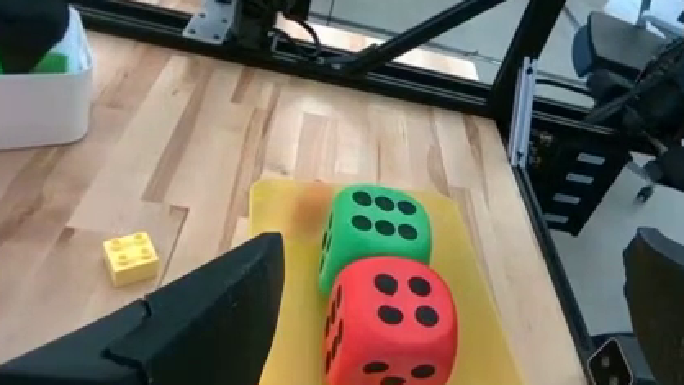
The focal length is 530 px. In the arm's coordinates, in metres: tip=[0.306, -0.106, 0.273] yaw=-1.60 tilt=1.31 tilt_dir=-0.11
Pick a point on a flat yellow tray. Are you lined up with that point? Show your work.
Flat yellow tray: pixel (275, 213)
Spot straight below the gripper: below the picture
Error right in the picture: about -0.050 m
Error up in the picture: about 0.278 m
Picture right, in the arm's axes = (cos(yaw), sin(yaw)) = (cos(-1.60), sin(-1.60)) = (-0.029, -1.000)
Picture up, in the arm's axes = (-sin(yaw), cos(yaw)) = (1.000, -0.029)
Move = error right * picture right + error up * picture up = -0.050 * (-0.029, -1.000) + 0.278 * (1.000, -0.029) = (0.279, 0.042) m
New position = tip + move = (0.306, -0.106) + (0.279, 0.042) = (0.585, -0.064) m
Distance to move = sqrt(0.279^2 + 0.042^2) = 0.282 m
Lined up (within 0.02 m)? 0.282 >= 0.02, so no
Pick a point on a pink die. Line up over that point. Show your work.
Pink die: pixel (390, 331)
Spot straight below the gripper: below the picture
Error right in the picture: about 0.043 m
Error up in the picture: about 0.134 m
Picture right, in the arm's axes = (cos(yaw), sin(yaw)) = (cos(-1.60), sin(-1.60)) = (-0.029, -1.000)
Picture up, in the arm's axes = (-sin(yaw), cos(yaw)) = (1.000, -0.029)
Move = error right * picture right + error up * picture up = 0.043 * (-0.029, -1.000) + 0.134 * (1.000, -0.029) = (0.133, -0.047) m
New position = tip + move = (0.306, -0.106) + (0.133, -0.047) = (0.439, -0.153) m
Distance to move = sqrt(0.133^2 + (-0.047)^2) = 0.141 m
Lined up before moving (within 0.02 m)? 0.141 >= 0.02, so no
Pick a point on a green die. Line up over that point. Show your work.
Green die: pixel (377, 228)
Spot straight below the gripper: below the picture
Error right in the picture: about 0.030 m
Error up in the picture: about 0.226 m
Picture right, in the arm's axes = (cos(yaw), sin(yaw)) = (cos(-1.60), sin(-1.60)) = (-0.029, -1.000)
Picture up, in the arm's axes = (-sin(yaw), cos(yaw)) = (1.000, -0.029)
Move = error right * picture right + error up * picture up = 0.030 * (-0.029, -1.000) + 0.226 * (1.000, -0.029) = (0.225, -0.037) m
New position = tip + move = (0.306, -0.106) + (0.225, -0.037) = (0.531, -0.143) m
Distance to move = sqrt(0.225^2 + (-0.037)^2) = 0.228 m
Lined up before moving (within 0.02 m)? 0.228 >= 0.02, so no
